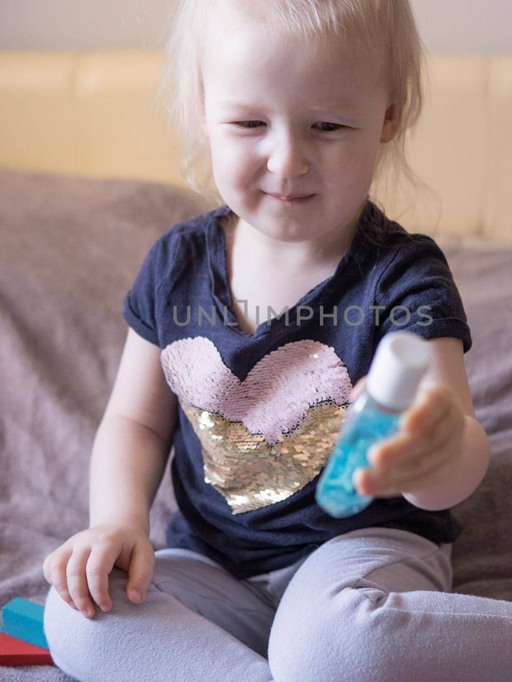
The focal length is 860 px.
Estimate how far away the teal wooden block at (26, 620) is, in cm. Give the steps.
Edge pixels: (3, 607), (47, 648)
Physical size ≈ 5.7 cm
Apparent size = √((47 - 3)² + (648 - 607)²) = 60 px
Depth = focal length · physical size / apparent size = 860 · 5.7 / 60 = 81.7 cm
